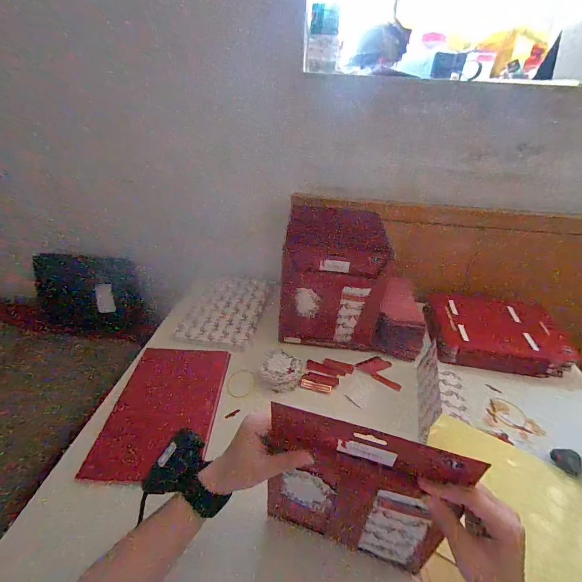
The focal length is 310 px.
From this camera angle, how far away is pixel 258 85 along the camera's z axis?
0.630 metres

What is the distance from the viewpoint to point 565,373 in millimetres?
655

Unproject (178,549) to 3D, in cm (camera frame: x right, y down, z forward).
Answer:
(-13.0, 29.7, 35.5)

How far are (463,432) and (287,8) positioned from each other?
2.690 ft

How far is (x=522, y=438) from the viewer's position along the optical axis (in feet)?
1.735

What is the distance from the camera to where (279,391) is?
57.4 cm

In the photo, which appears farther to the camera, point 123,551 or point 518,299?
point 518,299

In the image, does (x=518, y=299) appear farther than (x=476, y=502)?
Yes

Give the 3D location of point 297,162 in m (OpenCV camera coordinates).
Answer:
(0.016, -0.303, 0.729)

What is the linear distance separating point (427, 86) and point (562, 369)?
2.165ft

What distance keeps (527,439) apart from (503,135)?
60.8 centimetres

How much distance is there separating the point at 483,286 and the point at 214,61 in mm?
750

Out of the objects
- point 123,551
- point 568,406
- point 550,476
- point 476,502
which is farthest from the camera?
point 568,406

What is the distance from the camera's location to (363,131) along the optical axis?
70.2 centimetres

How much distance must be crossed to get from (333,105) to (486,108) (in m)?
0.315

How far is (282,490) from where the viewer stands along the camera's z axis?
0.367m

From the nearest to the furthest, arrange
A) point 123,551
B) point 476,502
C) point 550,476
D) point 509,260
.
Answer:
point 476,502 → point 123,551 → point 550,476 → point 509,260

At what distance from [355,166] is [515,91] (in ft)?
1.097

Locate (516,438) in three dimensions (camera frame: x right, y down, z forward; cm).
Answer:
(38.7, 25.2, 53.0)

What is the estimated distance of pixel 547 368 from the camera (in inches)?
26.37

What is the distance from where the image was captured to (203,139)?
0.624 m

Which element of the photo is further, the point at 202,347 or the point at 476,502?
the point at 202,347

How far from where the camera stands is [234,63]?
59.8 centimetres
